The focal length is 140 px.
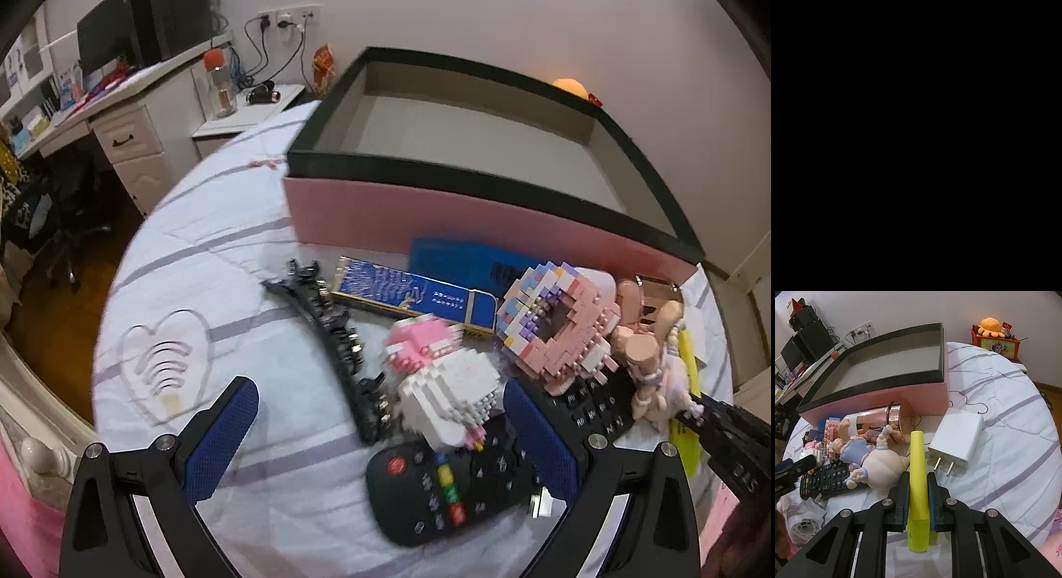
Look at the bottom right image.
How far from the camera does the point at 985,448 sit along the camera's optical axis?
12.1cm

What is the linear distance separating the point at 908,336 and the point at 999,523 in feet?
1.195

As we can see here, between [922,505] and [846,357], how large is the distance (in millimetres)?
417

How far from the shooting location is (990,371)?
7.12 inches

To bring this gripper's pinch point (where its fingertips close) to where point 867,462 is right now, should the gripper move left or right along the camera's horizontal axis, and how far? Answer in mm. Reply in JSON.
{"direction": "left", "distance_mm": 44}

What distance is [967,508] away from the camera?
0.216ft

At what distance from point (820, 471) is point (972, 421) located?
7.94 inches

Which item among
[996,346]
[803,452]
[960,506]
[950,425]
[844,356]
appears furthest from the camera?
[996,346]

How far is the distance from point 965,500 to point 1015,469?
2.21 inches

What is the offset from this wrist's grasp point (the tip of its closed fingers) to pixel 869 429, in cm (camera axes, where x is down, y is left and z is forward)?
(-4.9, 5.1, 0.7)

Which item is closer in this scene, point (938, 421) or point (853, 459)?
point (853, 459)

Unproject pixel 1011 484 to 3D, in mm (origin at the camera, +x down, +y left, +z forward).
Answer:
(44, -84, 95)

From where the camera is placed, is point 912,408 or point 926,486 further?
point 912,408

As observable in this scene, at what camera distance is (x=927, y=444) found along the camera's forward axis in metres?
0.142

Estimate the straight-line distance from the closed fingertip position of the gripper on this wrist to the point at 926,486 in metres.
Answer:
0.028

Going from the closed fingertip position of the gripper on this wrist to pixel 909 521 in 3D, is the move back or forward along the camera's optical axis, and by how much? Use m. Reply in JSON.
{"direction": "back", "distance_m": 0.042}

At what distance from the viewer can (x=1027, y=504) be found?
0.080 metres

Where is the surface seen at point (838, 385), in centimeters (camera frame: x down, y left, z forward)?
(-12.8, 20.3, 28.9)

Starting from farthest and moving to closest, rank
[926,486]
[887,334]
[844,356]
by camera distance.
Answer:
[844,356] > [887,334] > [926,486]

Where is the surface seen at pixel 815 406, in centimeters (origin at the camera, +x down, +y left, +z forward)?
(-4.9, 16.9, 17.4)

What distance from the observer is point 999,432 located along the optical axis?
0.415 feet

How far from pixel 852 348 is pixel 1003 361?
0.378 m

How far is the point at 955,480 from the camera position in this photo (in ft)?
0.371

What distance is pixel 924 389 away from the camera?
0.432 feet

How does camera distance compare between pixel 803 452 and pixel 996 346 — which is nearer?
pixel 803 452

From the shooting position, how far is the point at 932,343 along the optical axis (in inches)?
10.69
